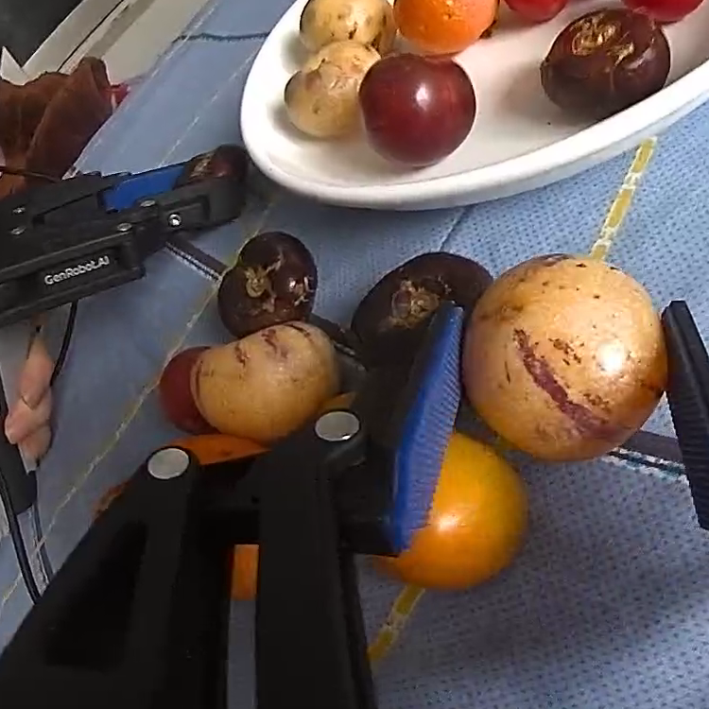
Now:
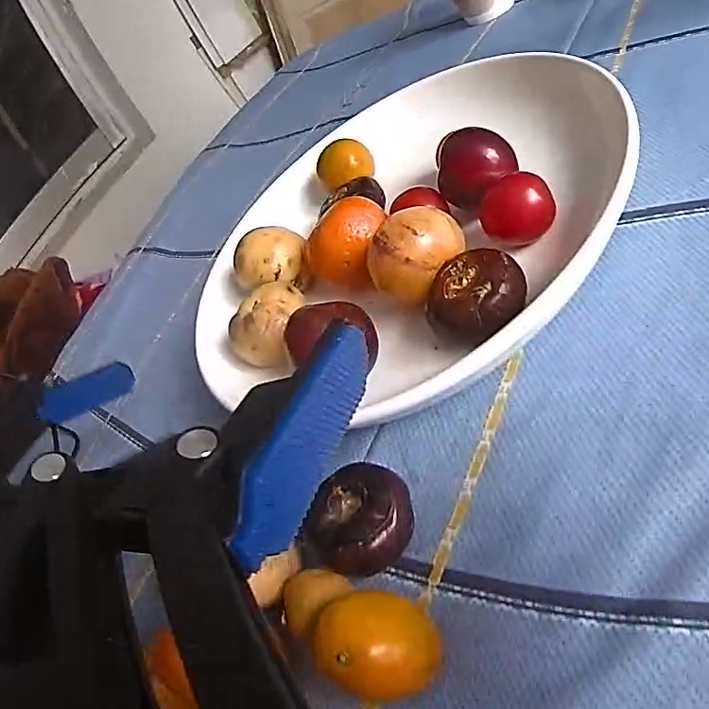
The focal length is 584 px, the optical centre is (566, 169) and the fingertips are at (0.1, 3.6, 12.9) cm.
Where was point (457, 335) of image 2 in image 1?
[579, 101]
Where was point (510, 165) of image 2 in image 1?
out of view
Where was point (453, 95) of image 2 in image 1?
out of view
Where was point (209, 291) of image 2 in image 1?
[263, 60]
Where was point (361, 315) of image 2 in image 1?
[457, 71]
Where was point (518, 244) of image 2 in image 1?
[661, 18]
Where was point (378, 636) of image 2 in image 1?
[451, 506]
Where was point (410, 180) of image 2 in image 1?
out of view
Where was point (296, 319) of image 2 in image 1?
[373, 74]
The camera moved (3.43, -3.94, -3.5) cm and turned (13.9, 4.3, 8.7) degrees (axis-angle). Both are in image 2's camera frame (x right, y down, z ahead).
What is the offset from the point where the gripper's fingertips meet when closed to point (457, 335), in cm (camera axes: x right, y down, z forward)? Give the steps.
Same point in image 1: (579, 101)
Lens distortion: too large to triangulate
Depth ≈ 21.3 cm
Right of the camera ≈ -4.2 cm
Down from the camera ≈ 6.3 cm
From the fingertips = (right, down, depth) − fingertips = (-4.2, 6.3, 21.3) − (0.1, 3.6, 12.9) = (-4.3, 2.7, 8.4) cm
Between the fingers? no
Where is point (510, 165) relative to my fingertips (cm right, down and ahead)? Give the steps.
Same point in image 1: out of view, so can't triangulate
Depth ≈ 27.5 cm
Right of the camera = (x − centre x) × depth / focal length = (510 − 566) × 27.5 / 584 = -2.6 cm
Down from the camera = (y − centre y) × depth / focal length = (165 − 169) × 27.5 / 584 = -0.2 cm
From the fingertips = (right, down, depth) − fingertips = (-2.6, -0.2, 27.5) − (0.1, 3.6, 12.9) = (-2.7, -3.8, 14.6) cm
Between the fingers? no
